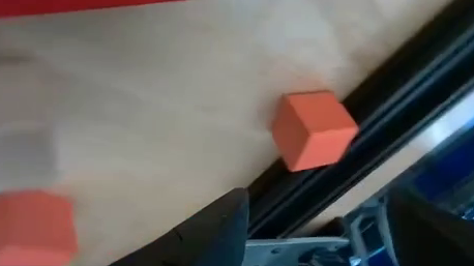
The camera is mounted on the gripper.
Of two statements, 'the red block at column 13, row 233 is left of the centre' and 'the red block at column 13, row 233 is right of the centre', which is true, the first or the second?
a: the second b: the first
b
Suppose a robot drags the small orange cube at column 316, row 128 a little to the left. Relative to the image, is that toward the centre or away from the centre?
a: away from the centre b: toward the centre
b
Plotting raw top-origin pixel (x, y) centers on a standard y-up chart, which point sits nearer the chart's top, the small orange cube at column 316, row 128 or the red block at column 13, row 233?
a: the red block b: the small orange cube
a
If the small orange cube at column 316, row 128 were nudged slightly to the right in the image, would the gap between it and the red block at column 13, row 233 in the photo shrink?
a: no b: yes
a
